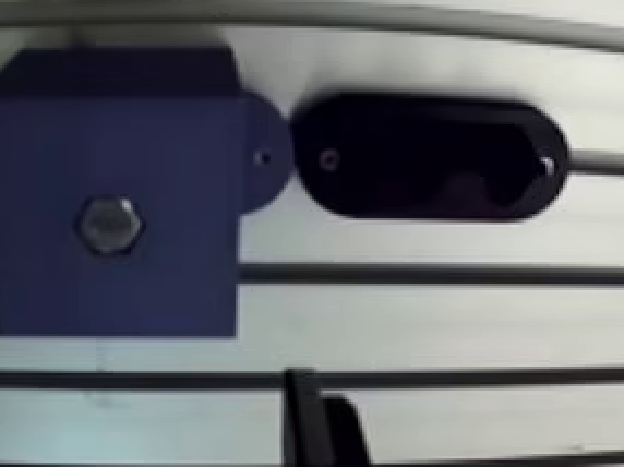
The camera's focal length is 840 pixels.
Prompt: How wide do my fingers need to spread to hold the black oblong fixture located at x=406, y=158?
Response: Measured across, the black oblong fixture located at x=406, y=158 comes to 4.4 centimetres.

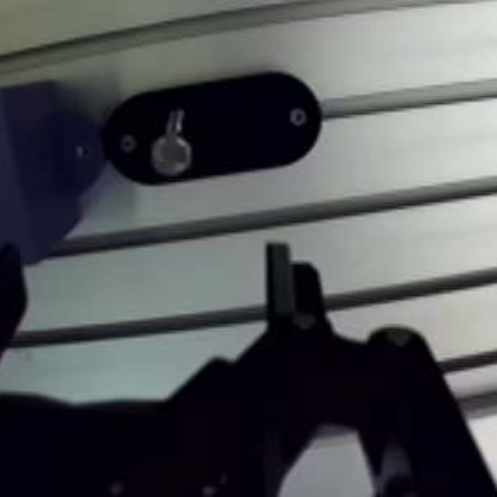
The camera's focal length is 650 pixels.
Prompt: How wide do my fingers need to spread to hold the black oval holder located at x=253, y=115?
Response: Measured across, the black oval holder located at x=253, y=115 comes to 4.4 centimetres.

